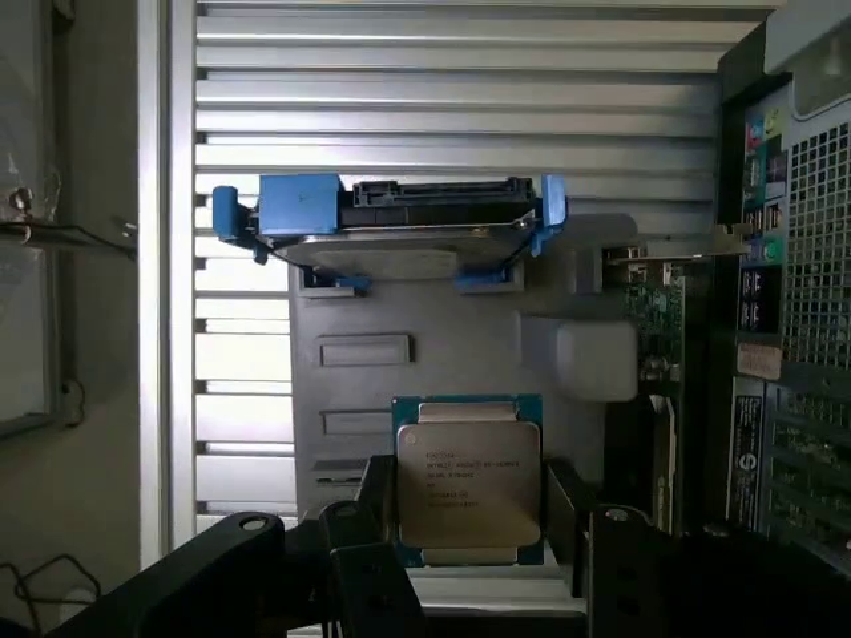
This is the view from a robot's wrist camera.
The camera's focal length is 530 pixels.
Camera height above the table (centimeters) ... 33
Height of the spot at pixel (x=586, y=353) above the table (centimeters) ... 14
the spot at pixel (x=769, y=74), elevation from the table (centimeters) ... 6
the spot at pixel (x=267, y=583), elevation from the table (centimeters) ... 24
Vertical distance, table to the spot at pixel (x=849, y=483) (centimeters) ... 8
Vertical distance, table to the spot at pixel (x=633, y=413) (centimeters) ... 6
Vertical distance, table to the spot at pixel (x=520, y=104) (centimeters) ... 0
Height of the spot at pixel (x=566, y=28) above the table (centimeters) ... 0
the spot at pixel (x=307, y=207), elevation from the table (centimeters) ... 16
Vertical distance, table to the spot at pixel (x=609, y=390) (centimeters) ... 14
